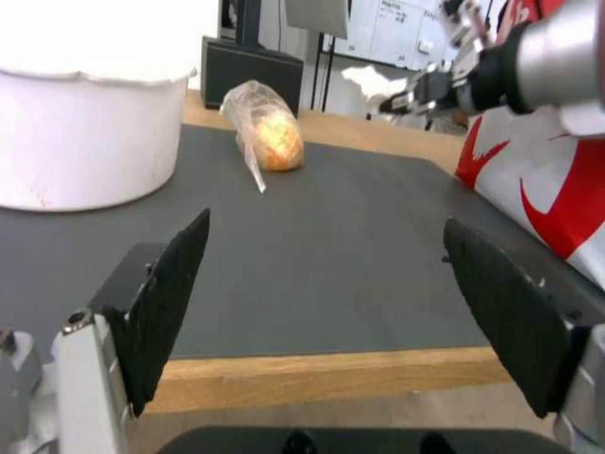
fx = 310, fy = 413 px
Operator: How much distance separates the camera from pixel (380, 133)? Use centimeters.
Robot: Pixel (380, 133) sits about 76.3 cm away.
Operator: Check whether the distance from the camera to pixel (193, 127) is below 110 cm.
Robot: Yes
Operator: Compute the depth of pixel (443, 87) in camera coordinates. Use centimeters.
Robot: 34.5 cm from the camera.
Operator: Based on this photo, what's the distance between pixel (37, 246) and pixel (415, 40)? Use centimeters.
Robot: Straight line: 351.2 cm.
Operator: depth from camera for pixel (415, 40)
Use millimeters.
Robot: About 3106 mm from the camera.
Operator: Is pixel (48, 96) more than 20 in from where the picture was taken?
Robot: No
